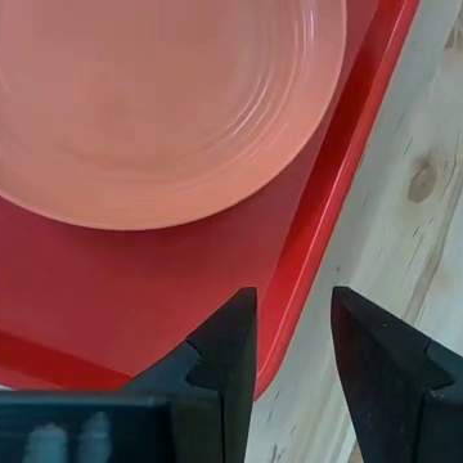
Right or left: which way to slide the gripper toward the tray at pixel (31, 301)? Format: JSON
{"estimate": "left"}
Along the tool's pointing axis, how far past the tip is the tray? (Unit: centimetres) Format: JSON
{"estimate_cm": 12.6}
